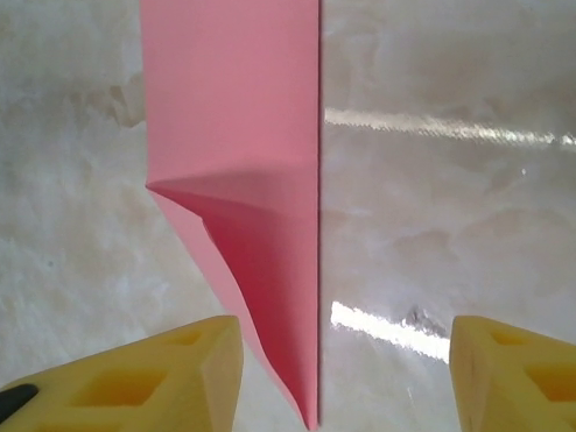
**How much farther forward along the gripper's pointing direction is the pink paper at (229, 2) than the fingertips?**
4.9 in

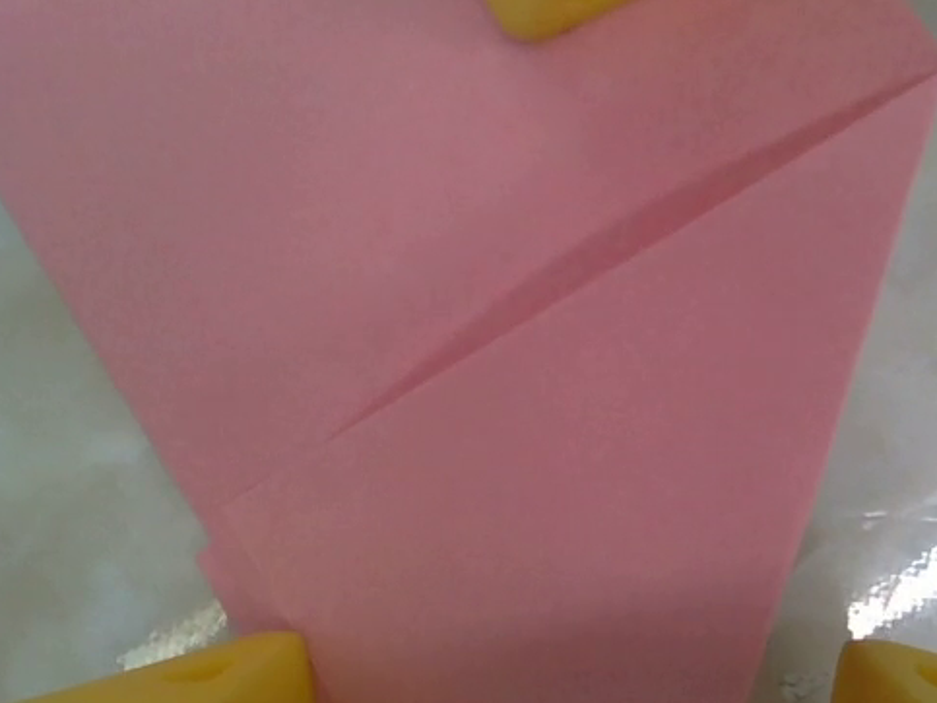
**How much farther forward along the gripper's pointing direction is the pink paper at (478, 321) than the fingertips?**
0.8 in

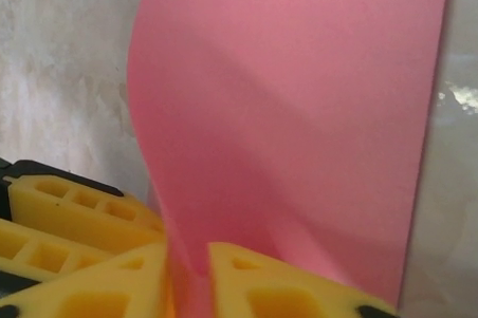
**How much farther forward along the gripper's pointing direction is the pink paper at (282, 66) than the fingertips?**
1.4 in

